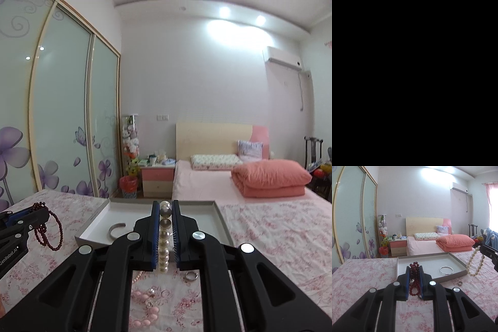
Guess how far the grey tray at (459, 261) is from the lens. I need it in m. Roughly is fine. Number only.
0.4
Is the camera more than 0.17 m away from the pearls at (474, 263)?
yes
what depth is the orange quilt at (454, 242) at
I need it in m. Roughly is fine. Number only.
1.2
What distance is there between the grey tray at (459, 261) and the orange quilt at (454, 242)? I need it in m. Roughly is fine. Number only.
1.0
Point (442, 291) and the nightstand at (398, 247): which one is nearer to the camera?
point (442, 291)
